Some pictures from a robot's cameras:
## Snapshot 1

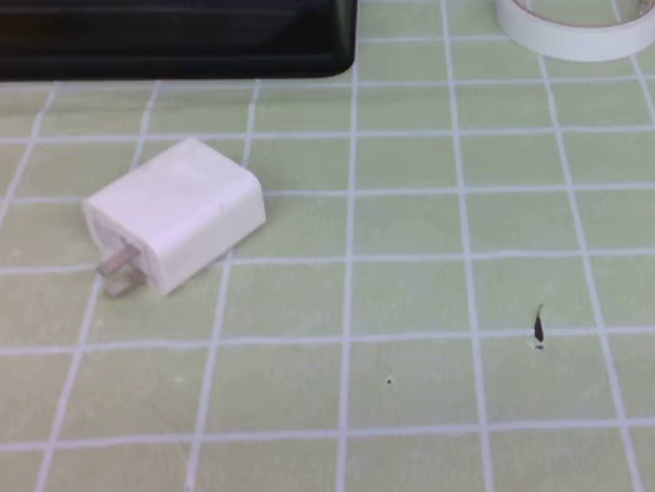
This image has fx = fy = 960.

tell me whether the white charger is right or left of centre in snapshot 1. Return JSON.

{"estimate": "left"}

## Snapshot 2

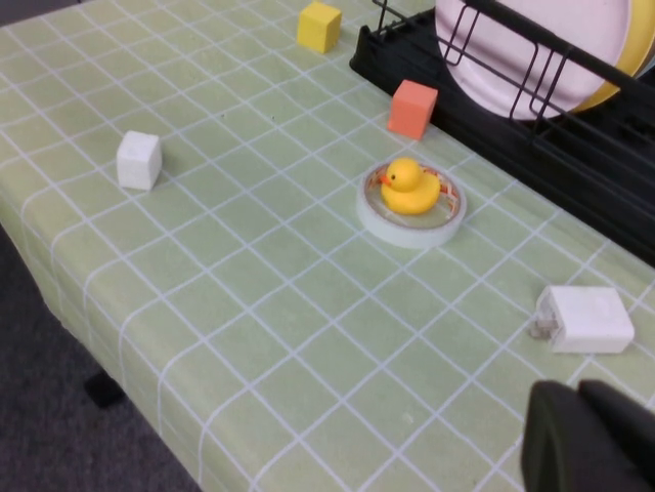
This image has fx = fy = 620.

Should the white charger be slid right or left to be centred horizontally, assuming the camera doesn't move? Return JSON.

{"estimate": "left"}

